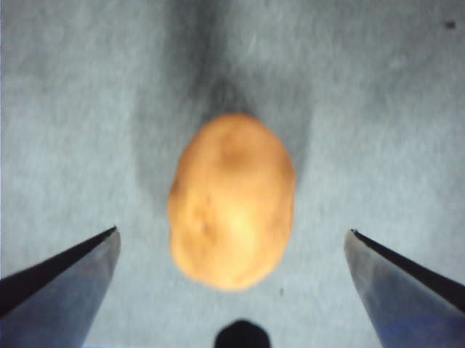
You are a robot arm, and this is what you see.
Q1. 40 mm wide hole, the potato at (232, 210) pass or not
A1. no

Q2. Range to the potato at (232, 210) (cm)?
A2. It's about 13.9 cm away.

